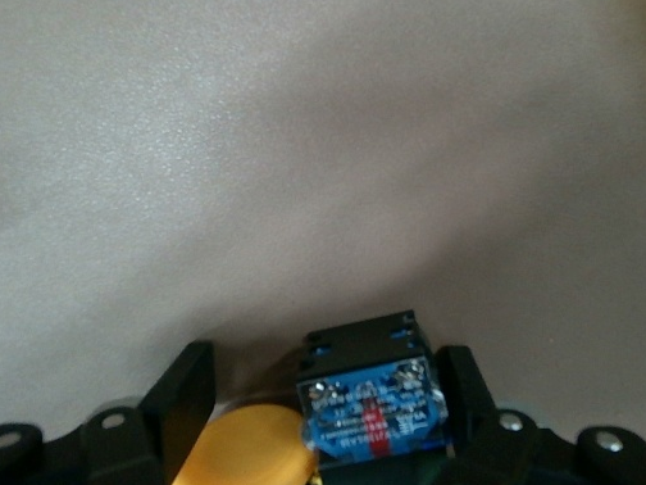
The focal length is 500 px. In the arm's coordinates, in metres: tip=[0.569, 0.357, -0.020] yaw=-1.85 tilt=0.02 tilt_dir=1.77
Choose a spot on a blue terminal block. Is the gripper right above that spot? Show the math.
Blue terminal block: pixel (371, 402)
Where the gripper would land: (334, 366)
Error right in the picture ≈ 0.012 m
Error up in the picture ≈ 0.011 m, after correcting for the viewing angle (in raw pixels, the point is below the landing spot)
Picture right, in the arm's axes = (cos(yaw), sin(yaw)) = (cos(-1.85), sin(-1.85)) = (-0.276, -0.961)
Picture up, in the arm's axes = (-sin(yaw), cos(yaw)) = (0.961, -0.276)
Move = error right × picture right + error up × picture up = 0.012 × (-0.276, -0.961) + 0.011 × (0.961, -0.276) = (0.007, -0.015) m
Goal = tip + move = (0.569, 0.357) + (0.007, -0.015) = (0.576, 0.342) m
Length of the move = √(0.007² + (-0.015)²) = 0.017 m
Lined up (within 0.02 m)? 0.017 < 0.02, so yes
